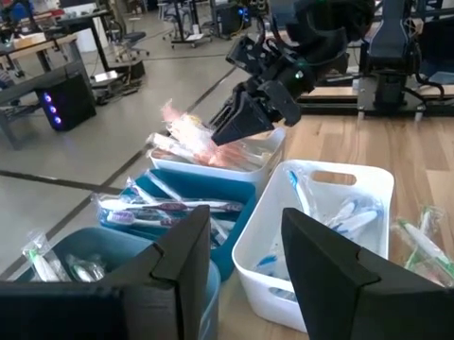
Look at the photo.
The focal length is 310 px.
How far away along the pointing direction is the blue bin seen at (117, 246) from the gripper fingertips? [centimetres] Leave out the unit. 22.0
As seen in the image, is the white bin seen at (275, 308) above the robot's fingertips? no
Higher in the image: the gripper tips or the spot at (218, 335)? the gripper tips
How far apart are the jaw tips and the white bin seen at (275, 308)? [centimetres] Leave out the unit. 21.6
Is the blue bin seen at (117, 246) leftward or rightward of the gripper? left
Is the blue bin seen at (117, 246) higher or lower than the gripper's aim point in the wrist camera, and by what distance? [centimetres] down: 15.5
